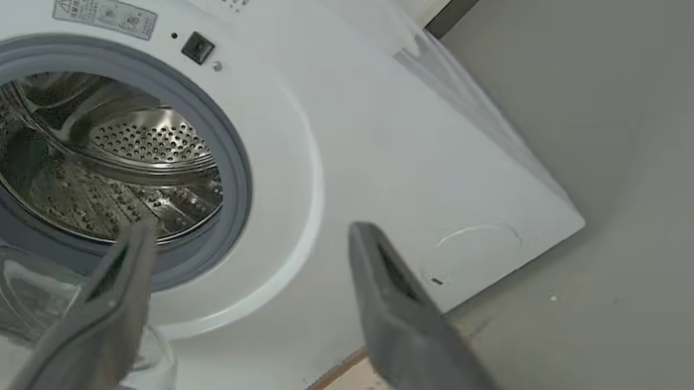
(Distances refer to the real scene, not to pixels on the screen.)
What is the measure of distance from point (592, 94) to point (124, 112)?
0.702 metres

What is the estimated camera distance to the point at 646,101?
0.663 m

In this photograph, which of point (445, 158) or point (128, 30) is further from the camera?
point (445, 158)

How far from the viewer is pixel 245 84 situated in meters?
0.435

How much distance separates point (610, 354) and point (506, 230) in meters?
0.154

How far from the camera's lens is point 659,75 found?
66.9 centimetres

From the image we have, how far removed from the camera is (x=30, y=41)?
1.231 feet

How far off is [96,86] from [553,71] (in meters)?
0.703

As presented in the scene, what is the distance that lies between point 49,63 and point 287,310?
392mm

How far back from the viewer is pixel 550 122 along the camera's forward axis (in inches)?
29.61

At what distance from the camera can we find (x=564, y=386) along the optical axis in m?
0.559

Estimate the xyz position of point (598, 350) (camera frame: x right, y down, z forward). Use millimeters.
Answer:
(250, 159, 556)

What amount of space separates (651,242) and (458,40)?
55.8 cm

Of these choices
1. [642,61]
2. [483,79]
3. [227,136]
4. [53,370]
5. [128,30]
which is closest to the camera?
[53,370]

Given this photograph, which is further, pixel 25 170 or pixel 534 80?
pixel 534 80

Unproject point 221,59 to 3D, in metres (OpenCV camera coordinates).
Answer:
(-0.108, -0.118, 0.415)

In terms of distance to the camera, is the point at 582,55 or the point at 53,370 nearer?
the point at 53,370

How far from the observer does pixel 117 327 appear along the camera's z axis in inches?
3.24

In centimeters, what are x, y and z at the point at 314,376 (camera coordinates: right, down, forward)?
(-5.0, 26.8, 72.6)

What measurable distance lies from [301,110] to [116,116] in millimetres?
515

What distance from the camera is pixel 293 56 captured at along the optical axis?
407 millimetres

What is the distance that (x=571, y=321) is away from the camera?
59.0cm

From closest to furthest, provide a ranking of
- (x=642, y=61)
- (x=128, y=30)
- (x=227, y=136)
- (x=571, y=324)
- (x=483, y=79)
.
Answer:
(x=128, y=30) → (x=227, y=136) → (x=571, y=324) → (x=642, y=61) → (x=483, y=79)
